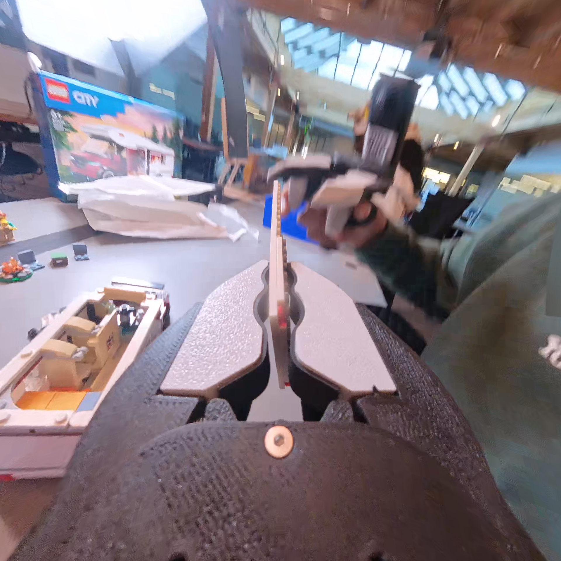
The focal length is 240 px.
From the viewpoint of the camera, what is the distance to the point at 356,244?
12.17 inches

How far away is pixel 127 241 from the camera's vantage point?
17.13 inches

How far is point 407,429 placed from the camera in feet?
0.182

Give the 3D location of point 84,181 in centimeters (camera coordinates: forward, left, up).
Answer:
(51.0, 42.6, 21.4)

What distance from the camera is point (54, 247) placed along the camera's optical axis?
0.363 m

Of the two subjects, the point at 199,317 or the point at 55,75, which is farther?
the point at 55,75

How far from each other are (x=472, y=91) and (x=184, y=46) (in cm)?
540.6

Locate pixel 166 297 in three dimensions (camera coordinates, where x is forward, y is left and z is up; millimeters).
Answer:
(268, 130, -20)

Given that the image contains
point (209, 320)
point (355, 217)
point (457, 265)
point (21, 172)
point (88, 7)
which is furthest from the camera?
point (21, 172)

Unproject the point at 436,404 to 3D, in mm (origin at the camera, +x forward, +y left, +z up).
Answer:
(61, -40, -32)

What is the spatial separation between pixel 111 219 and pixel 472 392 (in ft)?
2.036

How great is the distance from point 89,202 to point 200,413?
20.90 inches

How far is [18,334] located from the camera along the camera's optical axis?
22.8cm

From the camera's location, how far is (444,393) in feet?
0.207

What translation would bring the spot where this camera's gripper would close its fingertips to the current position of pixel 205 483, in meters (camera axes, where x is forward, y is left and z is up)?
(-0.100, 0.014, -0.047)

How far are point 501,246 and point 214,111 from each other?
6.094m

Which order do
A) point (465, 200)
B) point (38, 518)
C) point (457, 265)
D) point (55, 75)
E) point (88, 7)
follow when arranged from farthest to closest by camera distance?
point (465, 200) > point (88, 7) > point (55, 75) > point (457, 265) > point (38, 518)

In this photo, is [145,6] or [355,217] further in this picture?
[145,6]

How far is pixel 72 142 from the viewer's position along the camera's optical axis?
471 mm

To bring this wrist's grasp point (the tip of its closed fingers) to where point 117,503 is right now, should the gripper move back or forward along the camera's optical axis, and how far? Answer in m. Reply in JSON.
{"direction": "back", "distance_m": 0.103}

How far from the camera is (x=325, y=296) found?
0.326 ft

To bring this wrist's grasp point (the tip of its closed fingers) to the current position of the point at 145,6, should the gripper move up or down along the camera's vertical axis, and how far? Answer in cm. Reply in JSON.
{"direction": "up", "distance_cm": 55.8}

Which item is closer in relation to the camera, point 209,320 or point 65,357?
point 209,320

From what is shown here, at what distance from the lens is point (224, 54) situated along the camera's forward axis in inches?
35.95

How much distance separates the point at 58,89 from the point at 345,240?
1.914 ft

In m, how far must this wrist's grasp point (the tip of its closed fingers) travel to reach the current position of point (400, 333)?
0.316

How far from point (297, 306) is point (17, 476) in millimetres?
195
